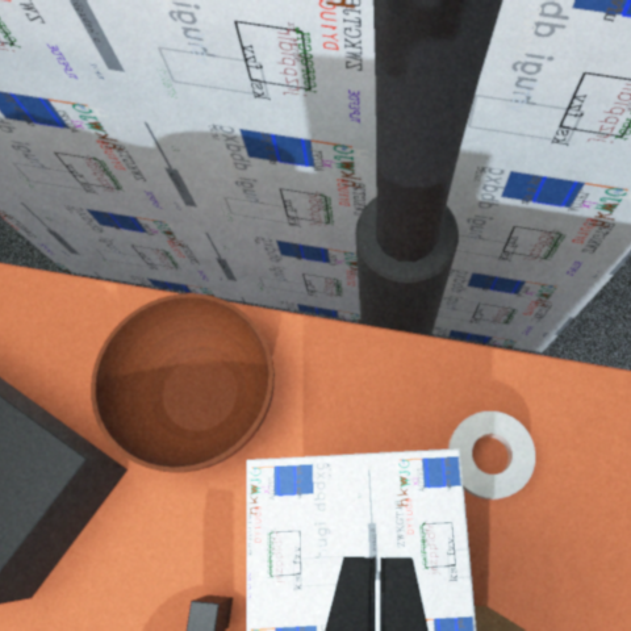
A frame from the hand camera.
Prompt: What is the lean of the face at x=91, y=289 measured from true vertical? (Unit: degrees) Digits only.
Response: 90

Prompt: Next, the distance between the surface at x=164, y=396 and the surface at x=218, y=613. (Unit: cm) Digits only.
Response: 18

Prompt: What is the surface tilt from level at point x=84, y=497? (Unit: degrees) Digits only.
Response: 90

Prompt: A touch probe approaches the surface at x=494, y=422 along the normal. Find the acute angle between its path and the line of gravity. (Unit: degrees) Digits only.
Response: 0

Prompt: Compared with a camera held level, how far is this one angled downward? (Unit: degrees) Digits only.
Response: 72

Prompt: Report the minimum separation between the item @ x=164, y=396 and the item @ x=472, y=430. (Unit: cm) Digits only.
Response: 14

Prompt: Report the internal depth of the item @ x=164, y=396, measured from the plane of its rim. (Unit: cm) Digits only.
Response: 6

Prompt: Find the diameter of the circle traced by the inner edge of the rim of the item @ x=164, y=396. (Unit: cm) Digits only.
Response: 13

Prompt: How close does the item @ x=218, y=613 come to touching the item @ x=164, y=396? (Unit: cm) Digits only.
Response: 9

